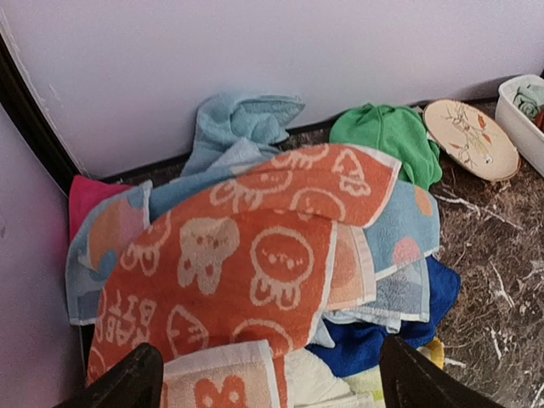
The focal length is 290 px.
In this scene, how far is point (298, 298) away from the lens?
0.206 m

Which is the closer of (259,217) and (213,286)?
(213,286)

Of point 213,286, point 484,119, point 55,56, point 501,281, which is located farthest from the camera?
point 484,119

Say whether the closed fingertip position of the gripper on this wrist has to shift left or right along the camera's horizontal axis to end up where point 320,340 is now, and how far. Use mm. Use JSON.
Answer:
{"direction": "right", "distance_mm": 46}

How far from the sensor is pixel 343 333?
25.1 cm

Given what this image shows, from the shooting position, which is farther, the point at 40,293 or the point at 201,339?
the point at 40,293

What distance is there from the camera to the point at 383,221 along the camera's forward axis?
27.5cm

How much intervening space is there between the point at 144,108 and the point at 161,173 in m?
0.105

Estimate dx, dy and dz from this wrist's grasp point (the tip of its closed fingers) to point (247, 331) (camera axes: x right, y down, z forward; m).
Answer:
(-0.015, 0.041, 0.113)

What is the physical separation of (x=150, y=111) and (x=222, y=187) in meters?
0.218

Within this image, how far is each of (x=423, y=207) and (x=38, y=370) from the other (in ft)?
1.477

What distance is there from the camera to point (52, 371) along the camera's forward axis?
0.218m

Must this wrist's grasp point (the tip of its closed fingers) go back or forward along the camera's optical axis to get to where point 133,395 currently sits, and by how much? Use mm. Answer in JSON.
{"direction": "back", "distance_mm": 23}

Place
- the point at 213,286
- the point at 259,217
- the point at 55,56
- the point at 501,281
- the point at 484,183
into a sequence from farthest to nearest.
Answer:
the point at 484,183 > the point at 501,281 > the point at 55,56 > the point at 259,217 > the point at 213,286

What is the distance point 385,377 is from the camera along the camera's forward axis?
8.5 centimetres

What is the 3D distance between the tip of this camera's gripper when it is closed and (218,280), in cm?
11.6

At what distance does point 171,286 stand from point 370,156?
221 millimetres

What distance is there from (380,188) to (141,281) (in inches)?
8.99

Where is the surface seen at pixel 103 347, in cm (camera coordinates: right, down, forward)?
(-15.2, 13.4, 22.3)

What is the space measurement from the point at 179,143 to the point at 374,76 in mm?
332

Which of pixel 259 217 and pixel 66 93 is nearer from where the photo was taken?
pixel 259 217

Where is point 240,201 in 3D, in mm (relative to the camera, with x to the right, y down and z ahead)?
(-18, -2, 214)

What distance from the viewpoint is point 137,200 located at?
264 mm

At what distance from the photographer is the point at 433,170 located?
0.354m

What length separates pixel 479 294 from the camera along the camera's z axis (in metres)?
0.276

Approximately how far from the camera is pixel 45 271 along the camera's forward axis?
0.275m

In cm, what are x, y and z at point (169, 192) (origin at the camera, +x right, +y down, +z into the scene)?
(-8.7, -1.2, 25.9)
